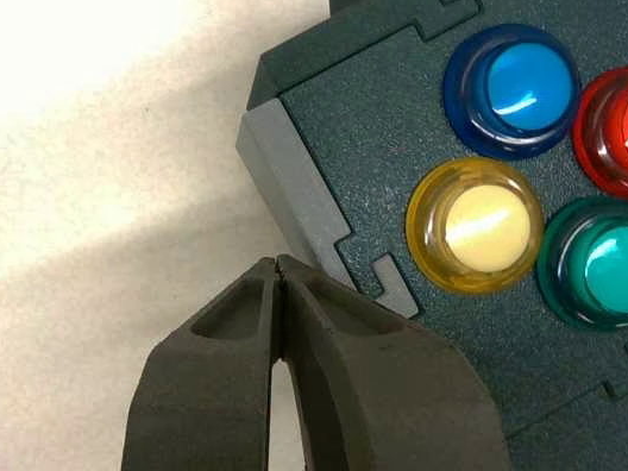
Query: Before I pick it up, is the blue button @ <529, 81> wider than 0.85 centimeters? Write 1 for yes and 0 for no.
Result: 1
